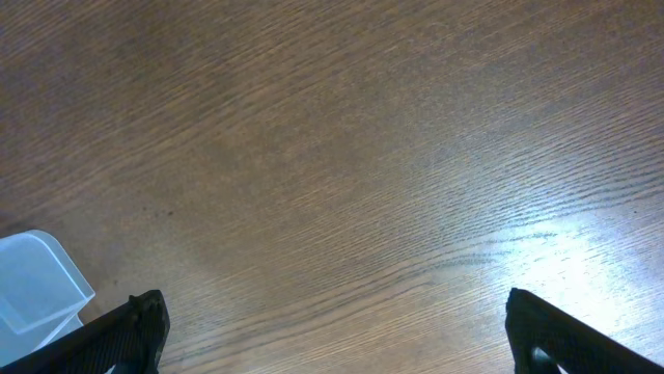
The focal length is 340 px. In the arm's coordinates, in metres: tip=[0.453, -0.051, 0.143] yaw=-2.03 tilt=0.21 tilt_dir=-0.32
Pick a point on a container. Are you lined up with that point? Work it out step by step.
Container: at (47, 291)
Going straight down, the gripper lands at: (336, 188)
Offset right in the image ≈ -0.233 m
Offset up in the image ≈ -0.088 m
Image right, in the arm's axes = (cos(yaw), sin(yaw)) = (cos(-2.03), sin(-2.03)) = (-0.443, -0.896)
Image up, in the arm's axes = (-sin(yaw), cos(yaw)) = (0.896, -0.443)
Move = offset right × image right + offset up × image up = -0.233 × (-0.443, -0.896) + (-0.088) × (0.896, -0.443) = (0.024, 0.248) m
New position = tip + move = (0.453, -0.051) + (0.024, 0.248) = (0.477, 0.197) m
Distance to move = √(0.024² + 0.248²) = 0.249 m
Lined up (within 0.02 m)? 0.249 ≥ 0.02, so no
